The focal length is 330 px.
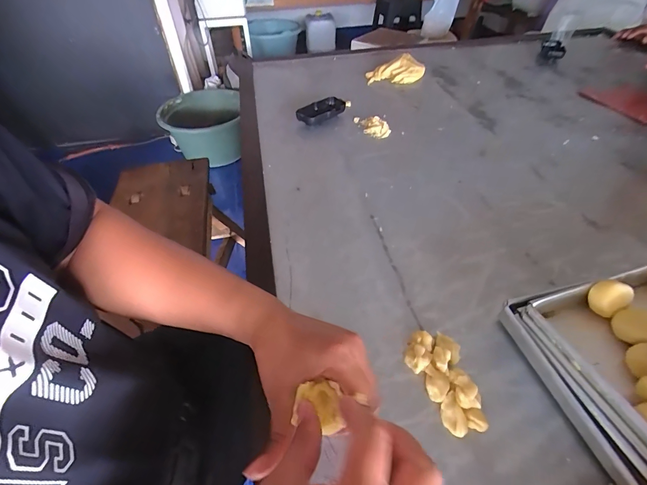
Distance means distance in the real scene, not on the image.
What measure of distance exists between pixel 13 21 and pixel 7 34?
68mm

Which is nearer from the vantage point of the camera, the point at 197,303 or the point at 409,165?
the point at 197,303

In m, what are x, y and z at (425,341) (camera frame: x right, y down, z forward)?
(0.106, 0.103, 0.342)

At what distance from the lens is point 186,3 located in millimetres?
2002

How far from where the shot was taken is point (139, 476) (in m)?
0.26

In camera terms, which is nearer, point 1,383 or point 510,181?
point 1,383

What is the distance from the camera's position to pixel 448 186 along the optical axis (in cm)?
53.9

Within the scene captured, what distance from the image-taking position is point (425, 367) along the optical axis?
0.33 metres

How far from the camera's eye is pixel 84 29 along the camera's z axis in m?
1.60

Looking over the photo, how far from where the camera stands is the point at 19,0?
1.44 m

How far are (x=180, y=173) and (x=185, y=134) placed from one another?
2.853 ft

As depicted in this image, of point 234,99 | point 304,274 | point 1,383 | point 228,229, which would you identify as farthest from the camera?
point 234,99

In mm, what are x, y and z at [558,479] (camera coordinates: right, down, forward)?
(195, 197, 274)

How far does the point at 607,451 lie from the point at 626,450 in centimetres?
1.7

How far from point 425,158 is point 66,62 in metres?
1.98

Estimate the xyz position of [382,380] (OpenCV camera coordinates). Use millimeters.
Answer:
(60, 141, 335)

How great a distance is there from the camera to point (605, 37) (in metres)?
1.01

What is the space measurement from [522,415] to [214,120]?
1.88 meters

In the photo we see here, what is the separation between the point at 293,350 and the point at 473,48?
47.09 inches

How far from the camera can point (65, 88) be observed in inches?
68.11

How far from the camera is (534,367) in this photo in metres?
0.33

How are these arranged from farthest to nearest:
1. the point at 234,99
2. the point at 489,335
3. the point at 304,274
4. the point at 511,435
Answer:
the point at 234,99 > the point at 304,274 > the point at 489,335 > the point at 511,435

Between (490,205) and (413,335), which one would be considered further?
(490,205)
